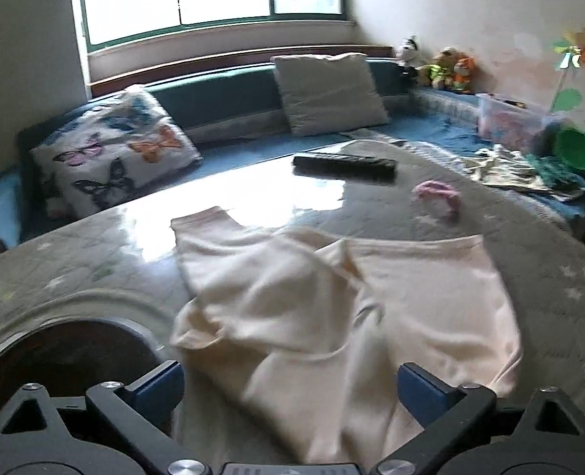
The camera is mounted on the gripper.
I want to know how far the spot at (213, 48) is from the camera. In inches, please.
88.3 inches

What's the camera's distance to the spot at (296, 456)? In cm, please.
18.0 centimetres

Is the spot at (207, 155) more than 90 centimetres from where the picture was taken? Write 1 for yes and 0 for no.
1

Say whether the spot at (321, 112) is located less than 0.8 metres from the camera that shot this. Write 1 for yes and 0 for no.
0

